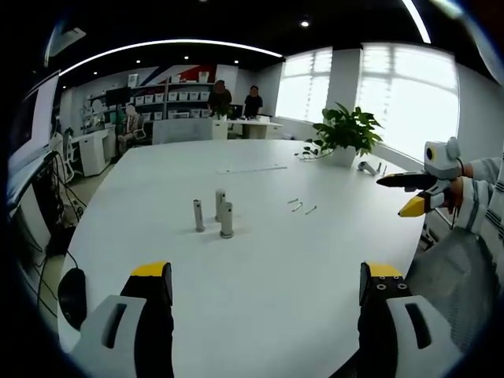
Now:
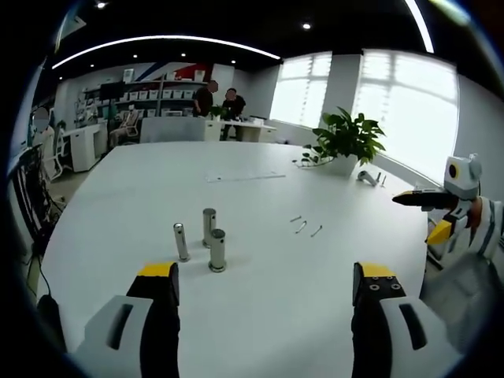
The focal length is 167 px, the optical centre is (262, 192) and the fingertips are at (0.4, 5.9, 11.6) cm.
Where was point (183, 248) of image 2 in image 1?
[199, 220]
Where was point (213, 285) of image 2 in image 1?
[223, 248]
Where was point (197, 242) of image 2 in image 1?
[210, 218]
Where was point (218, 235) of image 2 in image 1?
[227, 205]
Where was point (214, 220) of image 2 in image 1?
[224, 198]
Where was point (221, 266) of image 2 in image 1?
[230, 233]
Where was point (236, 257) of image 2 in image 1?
[243, 229]
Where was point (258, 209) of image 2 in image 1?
[261, 194]
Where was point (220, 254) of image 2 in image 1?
[228, 222]
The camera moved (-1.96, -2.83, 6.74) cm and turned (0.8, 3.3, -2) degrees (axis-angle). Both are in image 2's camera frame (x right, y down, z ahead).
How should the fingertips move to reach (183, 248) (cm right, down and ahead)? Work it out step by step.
In image 1: (199, 220)
Lens distortion: too large to triangulate
Depth ≈ 20.1 cm
Right of the camera ≈ -11.0 cm
Down from the camera ≈ 7.7 cm
Offset = (right, down, depth) - fingertips = (-11.0, 7.7, 20.1) - (0.4, 5.9, 11.6) = (-11.4, 1.8, 8.5) cm
Between the fingers? no
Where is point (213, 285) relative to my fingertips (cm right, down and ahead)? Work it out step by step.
In image 1: (223, 248)
Lens distortion: too large to triangulate
Depth ≈ 18.8 cm
Right of the camera ≈ -6.5 cm
Down from the camera ≈ 12.3 cm
Offset = (right, down, depth) - fingertips = (-6.5, 12.3, 18.8) - (0.4, 5.9, 11.6) = (-6.9, 6.4, 7.2) cm
Between the fingers? no
